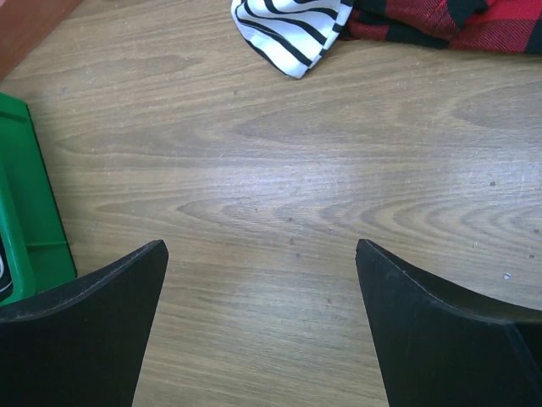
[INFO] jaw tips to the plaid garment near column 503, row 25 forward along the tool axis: 12cm
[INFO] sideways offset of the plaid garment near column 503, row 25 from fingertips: Right by 14cm
